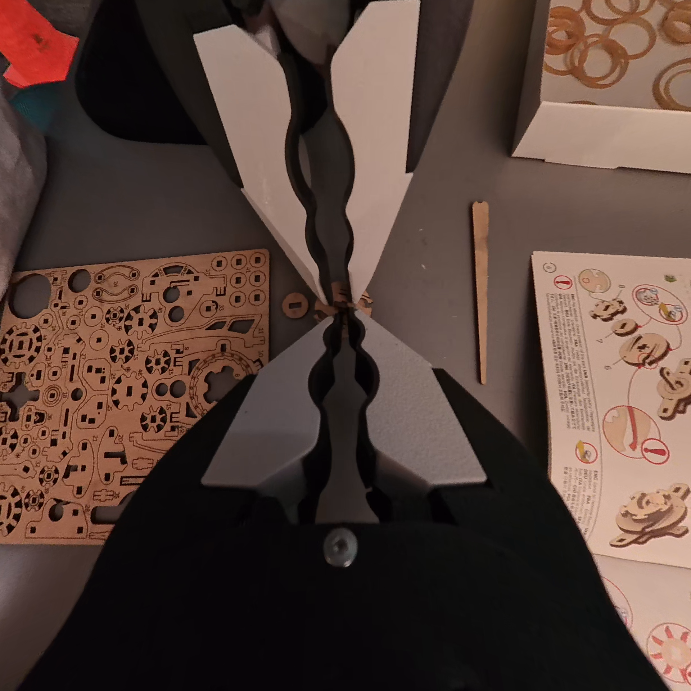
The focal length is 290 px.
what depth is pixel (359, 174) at About 10.4 centimeters from the camera.
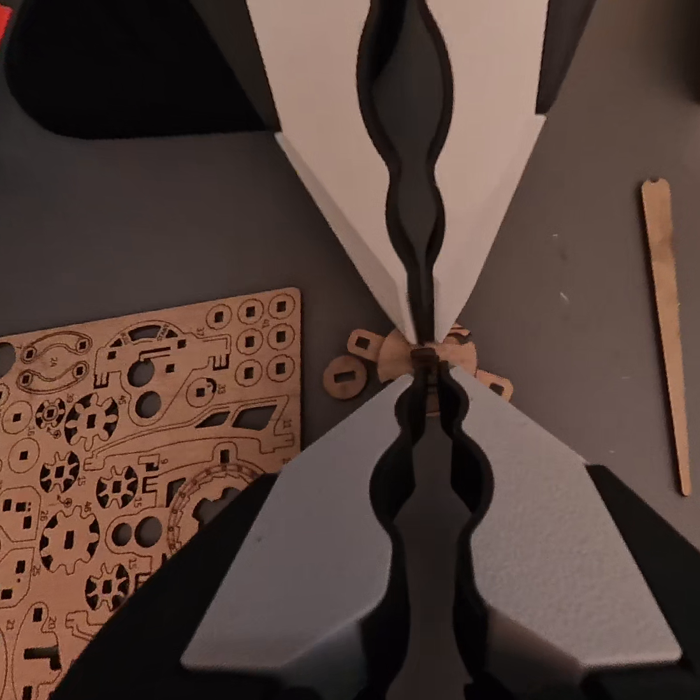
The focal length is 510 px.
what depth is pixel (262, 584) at About 7.4 centimeters from the camera.
